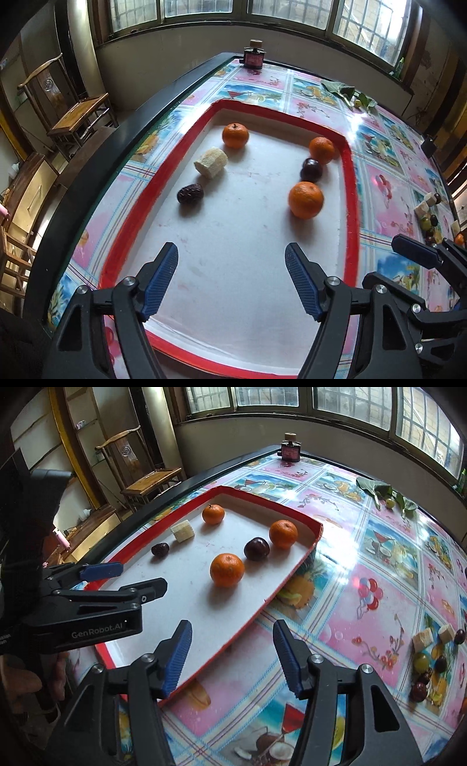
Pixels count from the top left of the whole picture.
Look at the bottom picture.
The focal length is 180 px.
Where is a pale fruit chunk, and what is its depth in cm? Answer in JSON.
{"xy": [183, 530], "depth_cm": 24.5}
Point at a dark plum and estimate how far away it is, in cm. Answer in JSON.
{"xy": [256, 549], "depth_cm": 20.5}
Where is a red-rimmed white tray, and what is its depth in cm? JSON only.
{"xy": [295, 568], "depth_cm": 17.5}
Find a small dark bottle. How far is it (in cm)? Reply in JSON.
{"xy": [290, 449], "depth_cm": 39.9}
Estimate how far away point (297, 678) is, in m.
0.07
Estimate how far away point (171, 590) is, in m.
0.21
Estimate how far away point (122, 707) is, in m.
0.13
